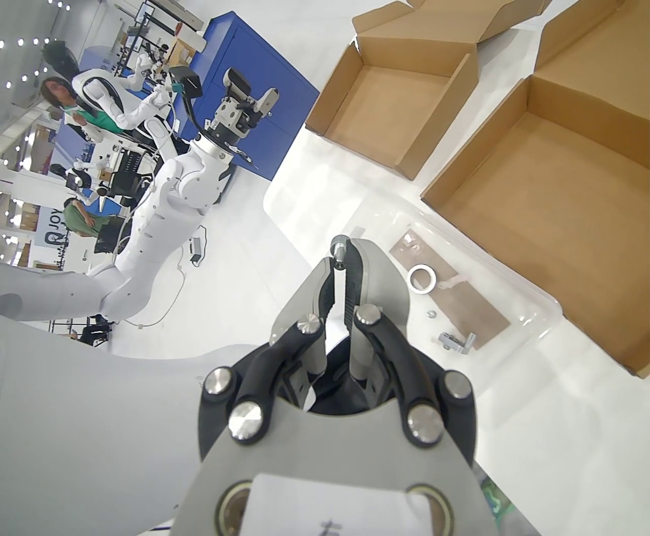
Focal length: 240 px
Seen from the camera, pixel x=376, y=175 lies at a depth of 51.7 centimeters.
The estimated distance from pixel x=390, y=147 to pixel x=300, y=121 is 132.8 centimeters.
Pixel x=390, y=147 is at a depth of 50.5 centimeters.
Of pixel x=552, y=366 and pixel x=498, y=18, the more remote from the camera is pixel x=498, y=18.
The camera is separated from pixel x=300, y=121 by 160.2 centimeters.
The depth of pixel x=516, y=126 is 36.7 centimeters.
